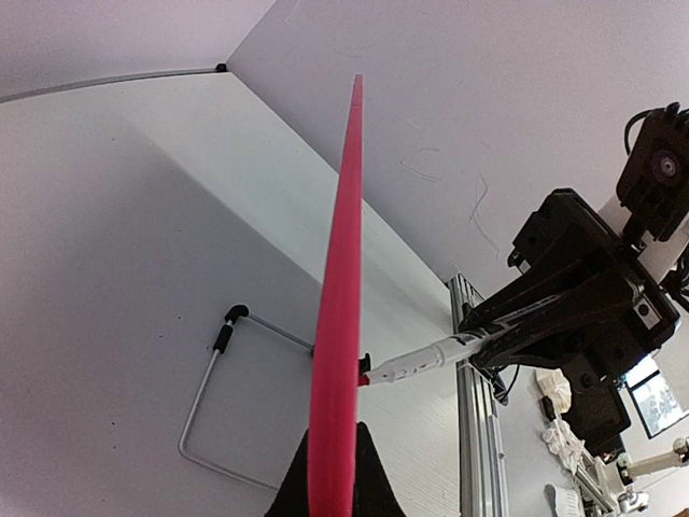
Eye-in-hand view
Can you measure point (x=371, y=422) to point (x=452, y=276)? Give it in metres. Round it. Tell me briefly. The Euclidean distance from point (x=371, y=422) to point (x=452, y=276) measures 0.56 m.
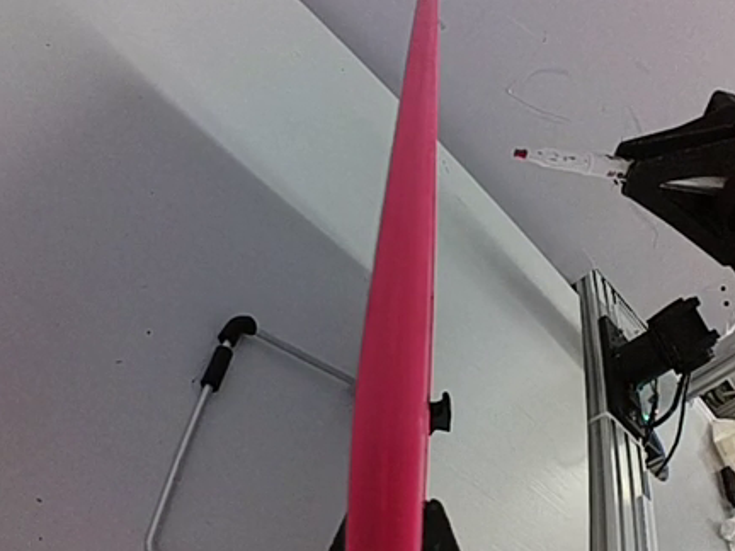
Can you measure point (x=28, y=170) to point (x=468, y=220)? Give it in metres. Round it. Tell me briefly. The Euclidean distance from point (x=28, y=170) to point (x=468, y=220) measures 0.50 m.
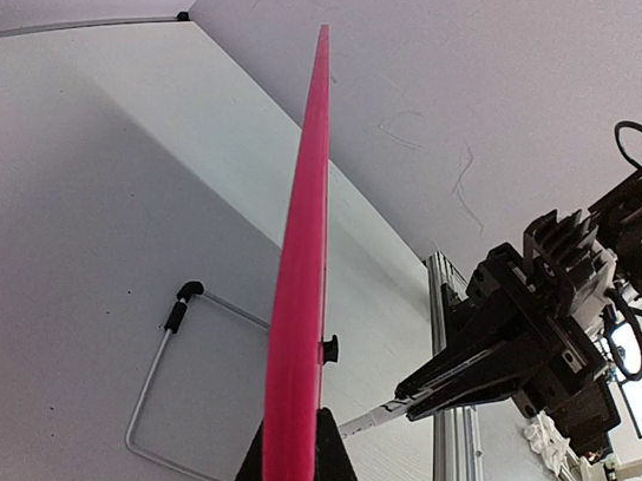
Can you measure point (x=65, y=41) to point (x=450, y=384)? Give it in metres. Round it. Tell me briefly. The Euclidean distance from point (x=65, y=41) to point (x=450, y=384) measures 0.51 m.
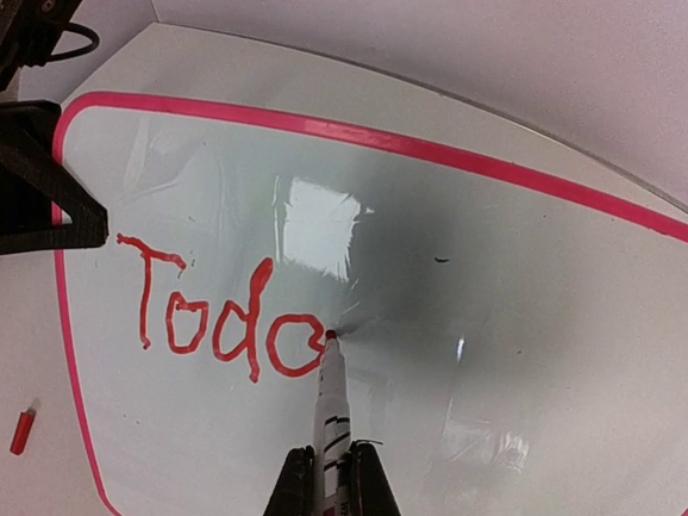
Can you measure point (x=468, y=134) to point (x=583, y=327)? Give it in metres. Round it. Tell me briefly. The Euclidean distance from point (x=468, y=134) to point (x=583, y=327) measures 0.34 m.
